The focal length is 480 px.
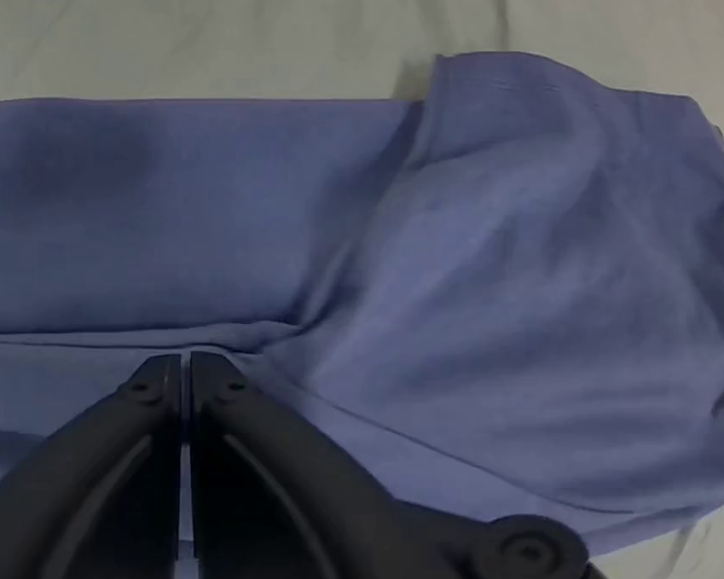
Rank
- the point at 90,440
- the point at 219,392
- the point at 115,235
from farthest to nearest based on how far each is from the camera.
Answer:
1. the point at 115,235
2. the point at 219,392
3. the point at 90,440

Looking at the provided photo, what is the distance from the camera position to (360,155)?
0.597 ft

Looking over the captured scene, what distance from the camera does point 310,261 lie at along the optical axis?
17.0 centimetres

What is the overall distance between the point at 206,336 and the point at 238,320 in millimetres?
13

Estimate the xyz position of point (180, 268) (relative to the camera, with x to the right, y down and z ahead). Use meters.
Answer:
(-0.061, -0.006, 0.157)

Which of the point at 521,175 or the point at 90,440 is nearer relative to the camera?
the point at 90,440

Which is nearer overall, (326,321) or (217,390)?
(217,390)

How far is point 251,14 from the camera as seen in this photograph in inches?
7.49

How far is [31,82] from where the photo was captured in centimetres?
15.7

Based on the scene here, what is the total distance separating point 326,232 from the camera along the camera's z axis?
174 mm

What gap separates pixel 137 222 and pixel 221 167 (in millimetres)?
38

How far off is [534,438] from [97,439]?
0.144m

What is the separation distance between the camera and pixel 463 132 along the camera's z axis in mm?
172

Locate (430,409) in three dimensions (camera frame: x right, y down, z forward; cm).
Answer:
(2.6, 4.3, 17.5)

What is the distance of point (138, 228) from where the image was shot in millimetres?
157

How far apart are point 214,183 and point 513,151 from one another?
0.361 ft

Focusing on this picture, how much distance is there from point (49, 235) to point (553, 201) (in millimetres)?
186

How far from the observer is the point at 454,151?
0.170 meters

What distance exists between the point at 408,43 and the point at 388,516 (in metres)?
0.196

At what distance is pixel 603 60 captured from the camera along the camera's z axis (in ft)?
0.764

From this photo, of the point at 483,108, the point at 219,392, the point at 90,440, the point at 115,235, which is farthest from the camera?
the point at 483,108

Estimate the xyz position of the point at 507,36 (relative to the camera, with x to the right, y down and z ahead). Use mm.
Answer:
(81, -117, 219)

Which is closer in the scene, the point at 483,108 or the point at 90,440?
the point at 90,440
